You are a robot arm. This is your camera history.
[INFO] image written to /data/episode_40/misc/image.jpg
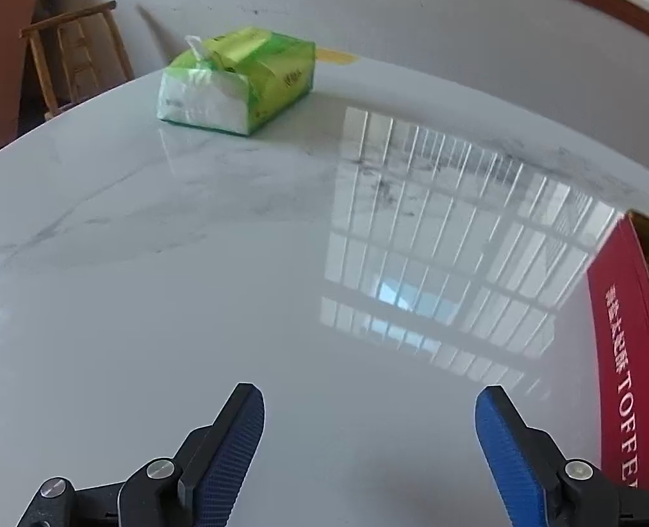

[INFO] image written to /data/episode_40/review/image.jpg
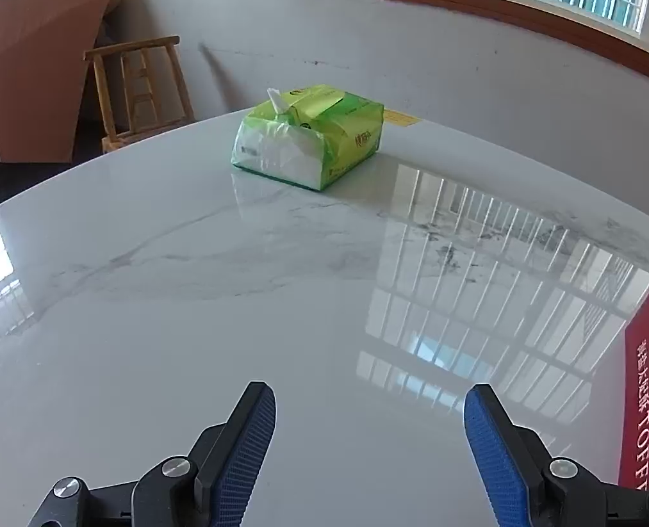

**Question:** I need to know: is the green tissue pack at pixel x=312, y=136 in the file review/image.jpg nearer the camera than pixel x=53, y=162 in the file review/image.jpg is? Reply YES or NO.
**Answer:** YES

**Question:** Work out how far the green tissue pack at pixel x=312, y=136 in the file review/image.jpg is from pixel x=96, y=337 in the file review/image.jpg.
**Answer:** 22.0 centimetres

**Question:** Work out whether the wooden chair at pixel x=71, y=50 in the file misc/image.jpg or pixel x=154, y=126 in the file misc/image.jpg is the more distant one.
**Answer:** the wooden chair at pixel x=71, y=50 in the file misc/image.jpg

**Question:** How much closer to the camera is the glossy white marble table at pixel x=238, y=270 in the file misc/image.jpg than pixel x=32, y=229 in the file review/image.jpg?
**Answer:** 6.3 centimetres

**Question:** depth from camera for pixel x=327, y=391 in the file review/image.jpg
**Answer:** 17.1 centimetres

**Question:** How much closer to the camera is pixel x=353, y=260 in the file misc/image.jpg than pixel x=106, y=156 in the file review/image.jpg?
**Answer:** 16.4 centimetres

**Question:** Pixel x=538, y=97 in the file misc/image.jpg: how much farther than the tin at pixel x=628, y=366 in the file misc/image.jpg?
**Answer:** 73.7 centimetres

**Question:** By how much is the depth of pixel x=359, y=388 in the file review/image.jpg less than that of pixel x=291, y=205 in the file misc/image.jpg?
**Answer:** 6.1 centimetres

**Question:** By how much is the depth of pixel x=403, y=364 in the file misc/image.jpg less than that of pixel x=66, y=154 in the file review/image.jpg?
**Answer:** 139.4 centimetres

